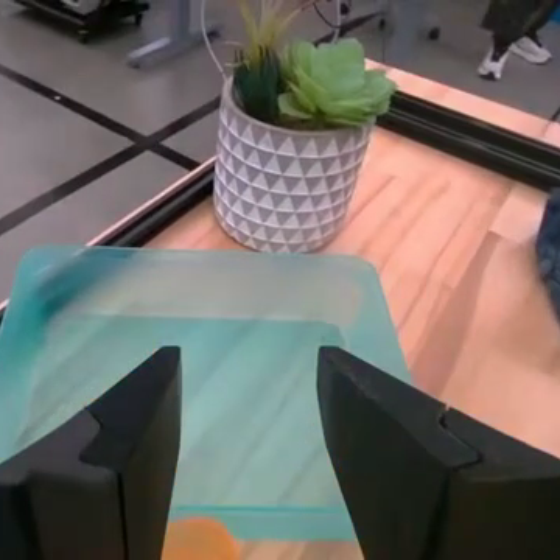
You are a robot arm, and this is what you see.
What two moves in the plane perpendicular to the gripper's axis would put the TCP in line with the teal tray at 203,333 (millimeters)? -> To line the gripper up with the teal tray at 203,333 in its own frame, it should move 14 mm to the left and 116 mm down.
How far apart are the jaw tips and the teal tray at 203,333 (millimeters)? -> The fingertips are 288 mm from the teal tray at 203,333.
